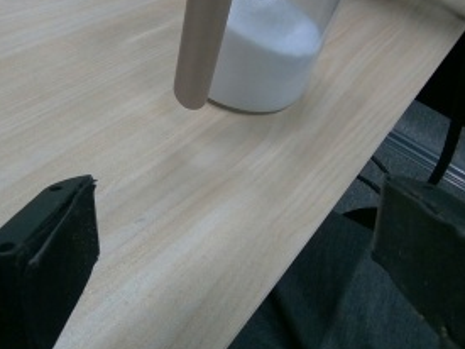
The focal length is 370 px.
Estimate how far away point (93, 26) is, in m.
0.242
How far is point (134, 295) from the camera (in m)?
0.134
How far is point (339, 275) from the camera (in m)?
0.280
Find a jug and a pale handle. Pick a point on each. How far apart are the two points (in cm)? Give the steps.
Jug: pixel (261, 7), depth ≈ 16.2 cm
Pale handle: pixel (202, 61), depth ≈ 15.3 cm
Offset in the image plane ≈ 3.7 cm
Depth offset = 16.2 − 15.3 = 0.9 cm
Total distance = √(offset in the image plane² + depth offset²) = √(3.7² + 0.9²) = 3.8 cm
